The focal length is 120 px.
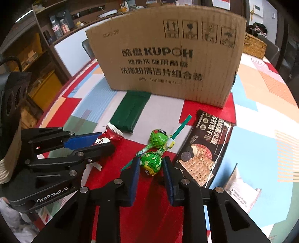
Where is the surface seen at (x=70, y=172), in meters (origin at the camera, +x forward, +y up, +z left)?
(0.072, -0.036, 0.066)

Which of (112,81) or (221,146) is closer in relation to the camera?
(221,146)

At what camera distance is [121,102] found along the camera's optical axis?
0.204 m

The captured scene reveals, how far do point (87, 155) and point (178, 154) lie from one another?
0.102 meters

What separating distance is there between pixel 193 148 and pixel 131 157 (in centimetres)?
8.3

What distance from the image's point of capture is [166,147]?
135mm

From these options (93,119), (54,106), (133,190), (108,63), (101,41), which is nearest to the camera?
(133,190)

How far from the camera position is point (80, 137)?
4.98 inches

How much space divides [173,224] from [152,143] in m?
0.105

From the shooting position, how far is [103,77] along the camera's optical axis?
0.289m

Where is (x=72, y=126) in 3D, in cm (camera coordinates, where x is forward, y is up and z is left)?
(21.0, 0.5, 17.4)

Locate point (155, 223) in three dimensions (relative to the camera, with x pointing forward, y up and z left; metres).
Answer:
(0.102, -0.111, -0.004)

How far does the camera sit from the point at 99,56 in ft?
0.514

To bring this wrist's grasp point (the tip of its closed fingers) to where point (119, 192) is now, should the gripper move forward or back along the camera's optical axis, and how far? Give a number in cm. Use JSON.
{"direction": "back", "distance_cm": 6.0}

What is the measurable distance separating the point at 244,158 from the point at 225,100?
0.299 ft

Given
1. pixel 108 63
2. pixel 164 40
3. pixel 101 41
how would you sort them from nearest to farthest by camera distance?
pixel 164 40 → pixel 101 41 → pixel 108 63

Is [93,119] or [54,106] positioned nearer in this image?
[93,119]

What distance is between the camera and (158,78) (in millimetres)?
165

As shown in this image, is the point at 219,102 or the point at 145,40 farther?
the point at 219,102

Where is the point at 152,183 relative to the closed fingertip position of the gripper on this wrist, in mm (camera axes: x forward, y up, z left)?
(0, -30, -1)

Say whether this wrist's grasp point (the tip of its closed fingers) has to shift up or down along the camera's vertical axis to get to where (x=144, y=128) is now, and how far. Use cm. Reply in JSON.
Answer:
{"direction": "up", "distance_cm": 3.6}

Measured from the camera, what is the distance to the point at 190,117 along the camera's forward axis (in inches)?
6.09

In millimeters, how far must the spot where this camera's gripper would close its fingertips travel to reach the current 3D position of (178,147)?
42

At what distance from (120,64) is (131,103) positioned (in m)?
0.071

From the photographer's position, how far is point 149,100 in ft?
0.656

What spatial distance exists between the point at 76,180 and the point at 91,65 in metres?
0.458

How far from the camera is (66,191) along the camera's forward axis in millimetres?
61
